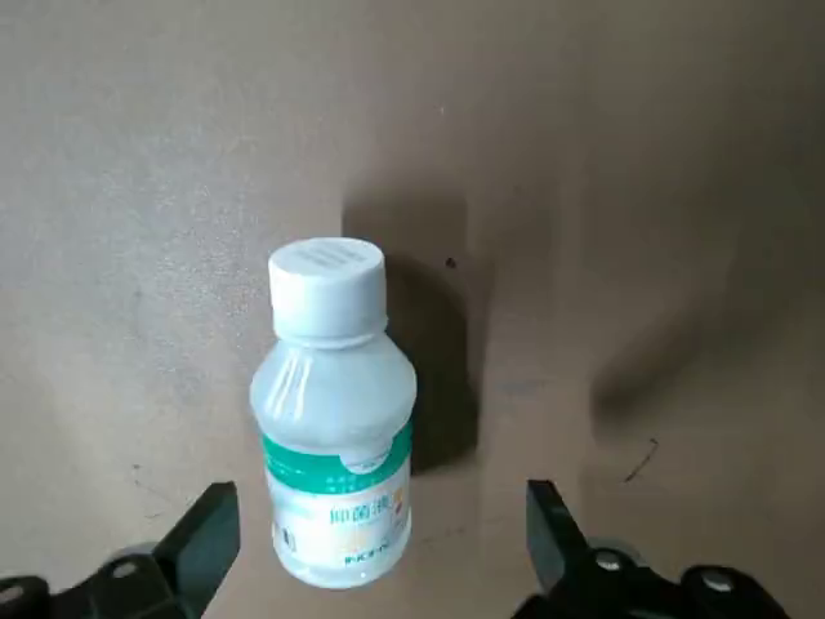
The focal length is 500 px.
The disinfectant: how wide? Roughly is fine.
4 cm
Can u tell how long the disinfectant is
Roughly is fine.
10 cm
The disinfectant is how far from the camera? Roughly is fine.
12 cm
